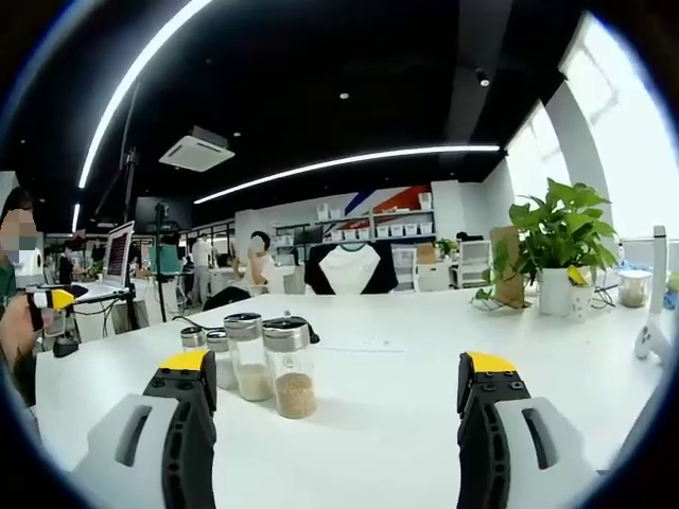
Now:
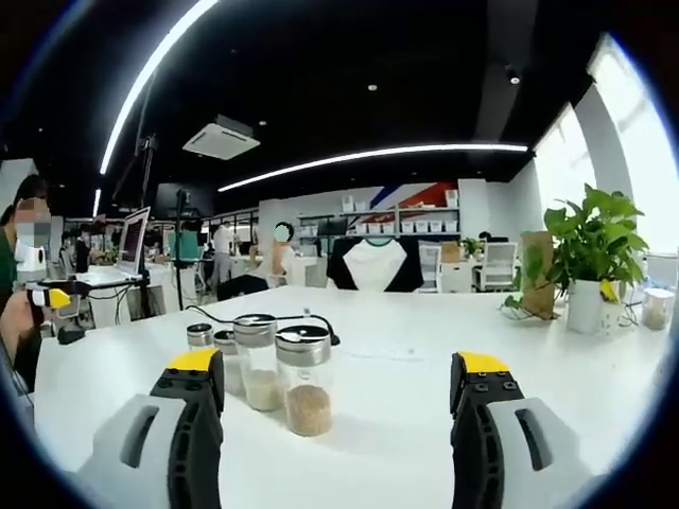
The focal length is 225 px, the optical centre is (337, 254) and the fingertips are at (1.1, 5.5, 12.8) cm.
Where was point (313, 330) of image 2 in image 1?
[293, 323]
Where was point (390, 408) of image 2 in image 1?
[371, 391]
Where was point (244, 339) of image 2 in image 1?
[234, 333]
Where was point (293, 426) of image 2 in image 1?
[281, 410]
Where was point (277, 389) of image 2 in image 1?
[266, 380]
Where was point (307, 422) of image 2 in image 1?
[293, 403]
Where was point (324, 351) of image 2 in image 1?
[303, 337]
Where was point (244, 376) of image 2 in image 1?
[235, 370]
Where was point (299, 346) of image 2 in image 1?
[282, 332]
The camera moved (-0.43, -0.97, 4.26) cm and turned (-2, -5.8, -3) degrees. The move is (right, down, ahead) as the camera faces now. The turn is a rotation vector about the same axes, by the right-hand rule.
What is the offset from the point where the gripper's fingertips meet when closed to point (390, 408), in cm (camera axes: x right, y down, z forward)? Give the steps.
Same point in image 1: (371, 391)
Lens distortion: too large to triangulate
Estimated depth ~ 23.5 cm
Right of the camera ~ 7.0 cm
Down from the camera ~ 20.1 cm
Offset = (right, down, depth) - fingertips = (7.0, 20.1, 23.5) - (1.1, 5.5, 12.8) = (5.9, 14.6, 10.7) cm
Would closing now pinch that exact spot? no
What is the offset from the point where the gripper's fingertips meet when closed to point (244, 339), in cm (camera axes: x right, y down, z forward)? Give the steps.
Same point in image 1: (234, 333)
Lens distortion: large, but it mostly cancels out here
Without the rotation = (234, 333) rotated by (2, 5.8, 3) degrees = (258, 317)
Disparity in y = 317 - 339 = -22 px
Pixels from centre = 317 - 254 = 63 px
Depth = (focal length * move down - pixels from centre * move ahead) / disparity = (225 * (-0.97) - 63 * 4.26) / (-22) = (-218.25 - 268.38) / (-22) = -486.63 / (-22) = 22.1 cm
Right of the camera ~ -10.2 cm
Down from the camera ~ 9.5 cm
Offset = (right, down, depth) - fingertips = (-10.2, 9.5, 22.1) - (1.1, 5.5, 12.8) = (-11.3, 4.0, 9.3) cm
Would closing now pinch that exact spot? no
